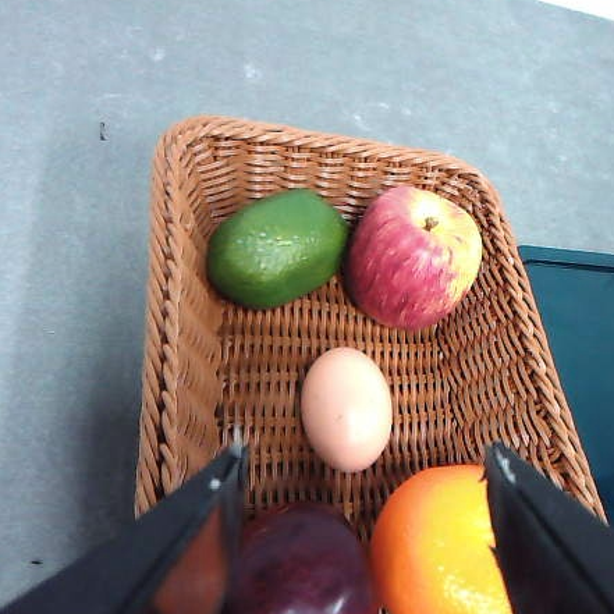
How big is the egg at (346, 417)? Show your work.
Real span: about 5.8 cm
Edge pixels: (346, 348), (346, 471)
Apparent span = 471 - 348 = 123 px
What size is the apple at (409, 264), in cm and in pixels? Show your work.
Real span: about 7.6 cm
Edge pixels: (381, 322), (443, 197)
Apparent span = sqrt((443 - 381)^2 + (322 - 197)^2) = 140 px
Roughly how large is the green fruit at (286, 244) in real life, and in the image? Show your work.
Real span: about 7.5 cm
Edge pixels: (211, 282), (341, 217)
Apparent span = sqrt((341 - 211)^2 + (282 - 217)^2) = 145 px
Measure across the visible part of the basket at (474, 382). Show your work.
Real span: about 19.7 cm
Edge pixels: (146, 320), (546, 341)
Apparent span = sqrt((546 - 146)^2 + (341 - 320)^2) = 401 px
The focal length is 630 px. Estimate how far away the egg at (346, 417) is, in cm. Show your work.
Distance = focal length * real span / apparent span = 630 * 5.8 / 123 = 29.7 cm
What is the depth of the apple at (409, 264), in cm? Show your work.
Distance = focal length * real span / apparent span = 630 * 7.6 / 140 = 34.2 cm
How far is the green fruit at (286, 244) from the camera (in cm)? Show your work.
Distance = focal length * real span / apparent span = 630 * 7.5 / 145 = 32.6 cm
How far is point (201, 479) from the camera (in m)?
0.11
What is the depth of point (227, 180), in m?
0.35
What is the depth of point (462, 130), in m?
0.51
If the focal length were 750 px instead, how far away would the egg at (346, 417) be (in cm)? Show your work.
Distance = focal length * real span / apparent span = 750 * 5.8 / 123 = 35.4 cm
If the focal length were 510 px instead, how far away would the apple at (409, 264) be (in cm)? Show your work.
Distance = focal length * real span / apparent span = 510 * 7.6 / 140 = 27.7 cm
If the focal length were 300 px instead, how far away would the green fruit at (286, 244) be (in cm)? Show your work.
Distance = focal length * real span / apparent span = 300 * 7.5 / 145 = 15.5 cm
